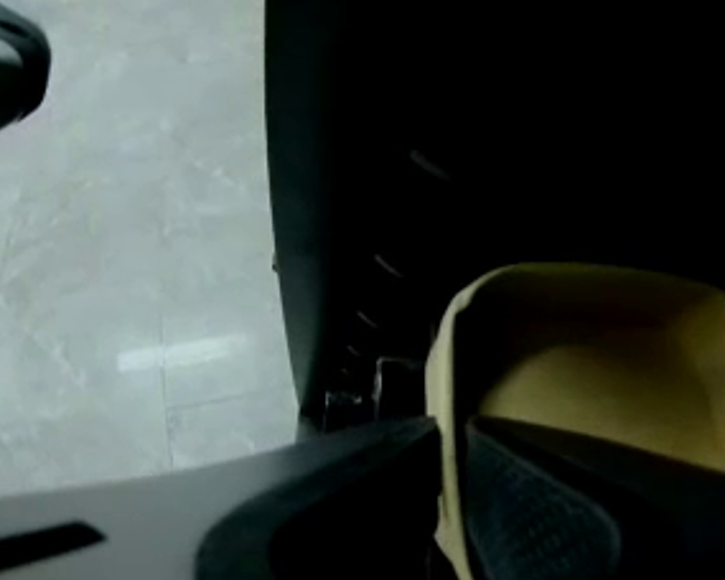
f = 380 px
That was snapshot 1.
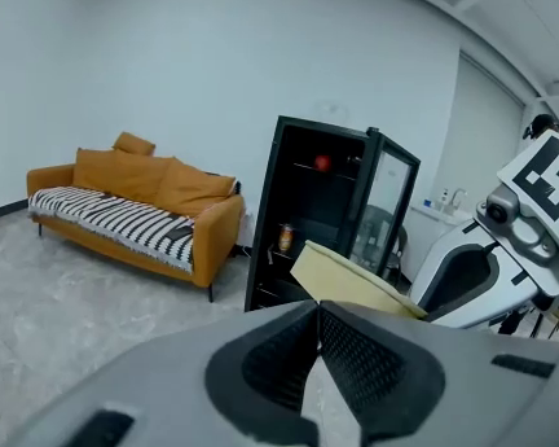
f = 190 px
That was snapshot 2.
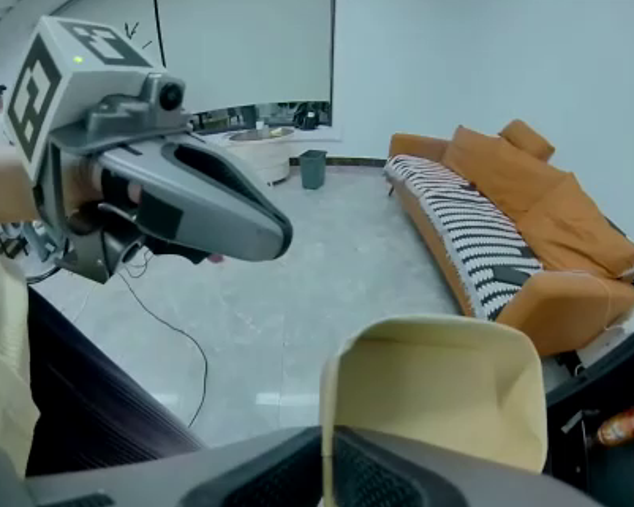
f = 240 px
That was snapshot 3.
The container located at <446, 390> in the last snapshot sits 12.5 cm from the camera.
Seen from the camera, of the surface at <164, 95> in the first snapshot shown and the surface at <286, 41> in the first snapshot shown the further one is the surface at <164, 95> in the first snapshot shown.
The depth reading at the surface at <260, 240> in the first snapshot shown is 87.3 cm.
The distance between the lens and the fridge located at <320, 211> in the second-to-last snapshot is 101.2 cm.
